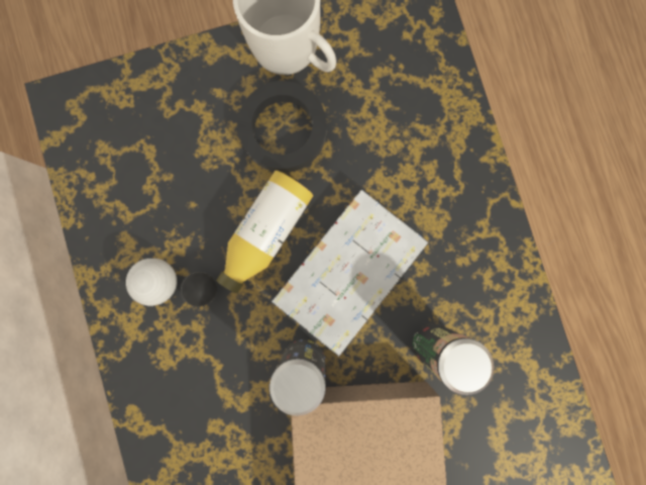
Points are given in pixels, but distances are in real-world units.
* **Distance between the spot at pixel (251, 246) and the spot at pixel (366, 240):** 137 mm
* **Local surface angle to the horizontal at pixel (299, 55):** 87 deg
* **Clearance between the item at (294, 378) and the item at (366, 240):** 9 mm
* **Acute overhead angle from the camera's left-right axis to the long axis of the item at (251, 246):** 57 deg
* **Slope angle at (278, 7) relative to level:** 83 deg
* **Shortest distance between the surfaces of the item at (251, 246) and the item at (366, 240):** 31 mm
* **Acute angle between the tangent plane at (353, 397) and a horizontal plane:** 88 deg
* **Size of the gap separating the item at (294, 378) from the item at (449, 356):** 111 mm
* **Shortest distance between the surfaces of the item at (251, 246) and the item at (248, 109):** 5 mm
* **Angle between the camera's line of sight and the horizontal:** 86 deg
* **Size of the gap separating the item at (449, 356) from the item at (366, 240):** 61 mm
